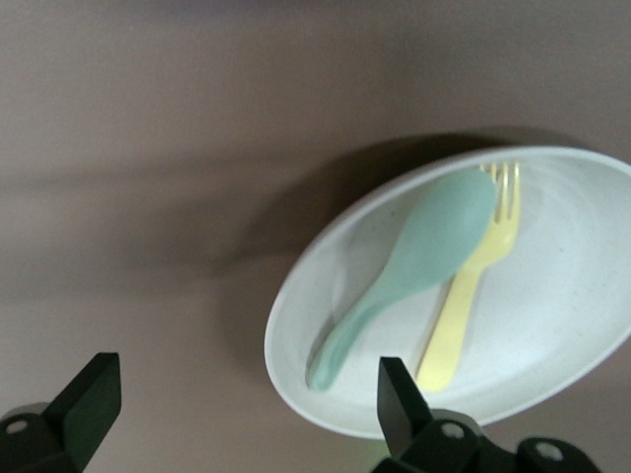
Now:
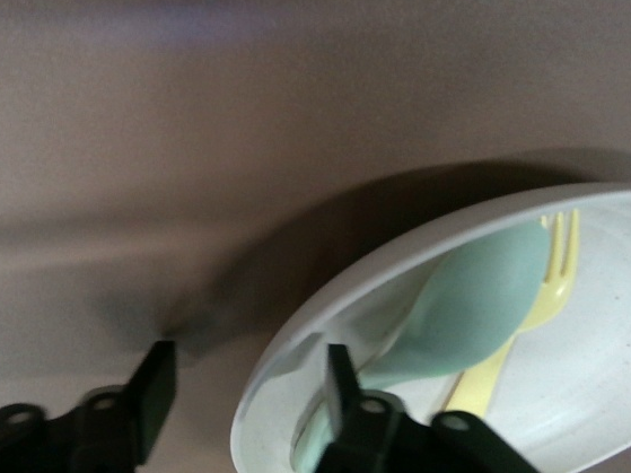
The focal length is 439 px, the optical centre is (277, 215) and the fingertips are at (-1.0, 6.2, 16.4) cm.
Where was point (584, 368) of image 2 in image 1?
[541, 314]
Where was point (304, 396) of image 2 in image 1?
[317, 322]
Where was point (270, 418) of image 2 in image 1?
[291, 336]
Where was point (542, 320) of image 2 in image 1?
[498, 256]
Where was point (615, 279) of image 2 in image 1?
[557, 233]
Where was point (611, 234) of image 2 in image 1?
[549, 194]
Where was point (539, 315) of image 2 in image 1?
[495, 252]
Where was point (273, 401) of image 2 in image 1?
[294, 317]
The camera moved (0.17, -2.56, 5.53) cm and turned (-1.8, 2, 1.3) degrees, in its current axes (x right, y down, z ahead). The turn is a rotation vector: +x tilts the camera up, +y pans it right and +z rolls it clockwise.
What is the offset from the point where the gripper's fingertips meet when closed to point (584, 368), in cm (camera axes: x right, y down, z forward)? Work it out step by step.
Same point in image 1: (541, 314)
Lens distortion: small
Without the rotation = (541, 314) rotated by (1.8, -2, -1.3) degrees = (521, 292)
Shift in y = 292 - 368 = -76 px
Pixels from centre = 292 - 215 = 77 px
Depth = (focal length · move down - pixels from centre · move ahead) / shift = (439 · (-2.56) - 77 · 5.53) / (-76) = (-1123.84 - 425.81) / (-76) = -1549.65 / (-76) = 20.4 cm
Right of the camera ≈ 14.4 cm
Down from the camera ≈ 7.2 cm
From the fingertips = (right, down, depth) - fingertips = (14.4, 7.2, 20.4) - (-1.0, 6.2, 16.4) = (15.4, 1.0, 4.0) cm
If I closed now, would that point be between the fingertips? no
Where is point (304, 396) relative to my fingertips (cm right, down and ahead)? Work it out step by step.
Same point in image 1: (317, 322)
Lens distortion: small
Without the rotation = (317, 322) rotated by (1.8, -2, -1.3) degrees = (304, 306)
Shift in y = 306 - 396 = -90 px
Pixels from centre = 306 - 215 = 91 px
Depth = (focal length · move down - pixels from centre · move ahead) / shift = (439 · (-2.56) - 91 · 5.53) / (-90) = (-1123.84 - 503.23) / (-90) = -1627.07 / (-90) = 18.1 cm
Right of the camera = (x - centre x) · depth / focal length = (304 - 277) · 18.1 / 439 = 1.1 cm
Down from the camera = (y - centre y) · depth / focal length = (396 - 215) · 18.1 / 439 = 7.5 cm
From the fingertips = (right, down, depth) - fingertips = (1.1, 7.5, 18.1) - (-1.0, 6.2, 16.4) = (2.1, 1.3, 1.7) cm
If I closed now, would that point be between the fingertips? maybe
